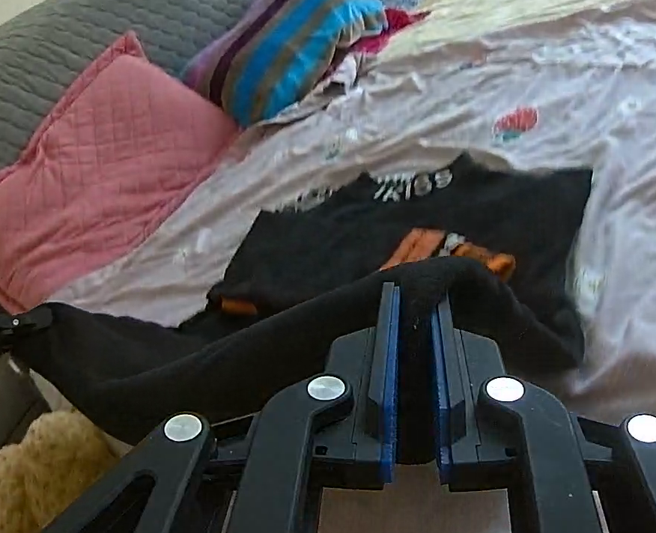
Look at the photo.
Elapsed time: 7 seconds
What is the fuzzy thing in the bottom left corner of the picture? Something fluffy and golden-tan
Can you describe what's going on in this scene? A black gripper with blue-edged jaws is holding part of a dark cloth over a bed. A black garment with orange and white details lies on a pale, patterned sheet. Behind it are a pink quilted pillow and a multicoloured striped one.
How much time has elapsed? 7 seconds
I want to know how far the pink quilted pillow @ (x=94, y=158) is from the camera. 89.0 centimeters
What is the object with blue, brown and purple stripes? A pillow
